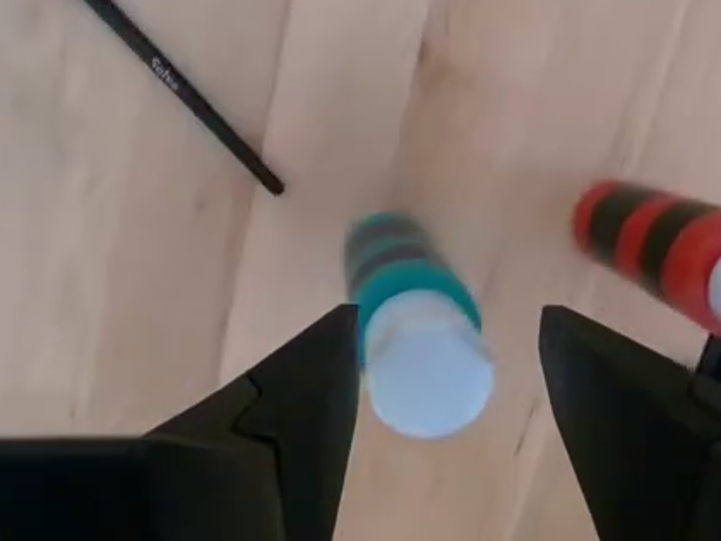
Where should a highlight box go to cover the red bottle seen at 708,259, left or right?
right

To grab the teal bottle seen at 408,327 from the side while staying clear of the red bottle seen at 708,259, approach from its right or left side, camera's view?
left

